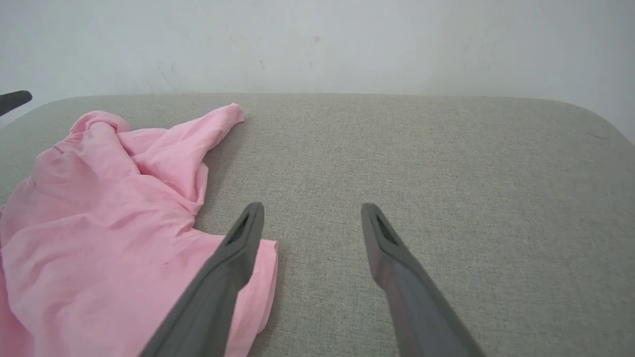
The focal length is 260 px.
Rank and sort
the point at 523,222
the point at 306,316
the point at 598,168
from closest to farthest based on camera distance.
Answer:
the point at 306,316, the point at 523,222, the point at 598,168

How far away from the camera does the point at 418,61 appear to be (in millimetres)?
480

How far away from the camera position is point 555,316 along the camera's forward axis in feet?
0.539

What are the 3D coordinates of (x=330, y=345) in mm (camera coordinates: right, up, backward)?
(8, -108, -164)

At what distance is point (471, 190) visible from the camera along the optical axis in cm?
24.0

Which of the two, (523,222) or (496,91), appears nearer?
(523,222)

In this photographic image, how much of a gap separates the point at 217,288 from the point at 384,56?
516 mm

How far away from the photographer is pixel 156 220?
217 mm

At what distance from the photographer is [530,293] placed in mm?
175

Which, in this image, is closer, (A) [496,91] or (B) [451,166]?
(B) [451,166]

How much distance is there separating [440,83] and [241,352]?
1.764 ft

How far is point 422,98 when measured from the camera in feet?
1.291

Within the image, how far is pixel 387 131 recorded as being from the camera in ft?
1.032

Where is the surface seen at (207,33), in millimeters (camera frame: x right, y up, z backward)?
(-226, 299, -517)

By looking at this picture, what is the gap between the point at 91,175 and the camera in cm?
25.1

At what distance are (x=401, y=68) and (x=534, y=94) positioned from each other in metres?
0.256

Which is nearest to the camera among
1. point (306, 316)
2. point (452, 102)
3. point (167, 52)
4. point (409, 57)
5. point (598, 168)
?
point (306, 316)

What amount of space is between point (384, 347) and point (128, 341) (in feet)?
0.542

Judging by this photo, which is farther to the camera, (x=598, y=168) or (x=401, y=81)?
(x=401, y=81)

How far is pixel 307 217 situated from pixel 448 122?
8.96 inches

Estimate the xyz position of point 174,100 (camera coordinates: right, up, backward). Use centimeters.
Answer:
(-24.9, 13.6, -44.0)

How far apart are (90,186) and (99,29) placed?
539mm

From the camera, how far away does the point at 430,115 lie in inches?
13.48
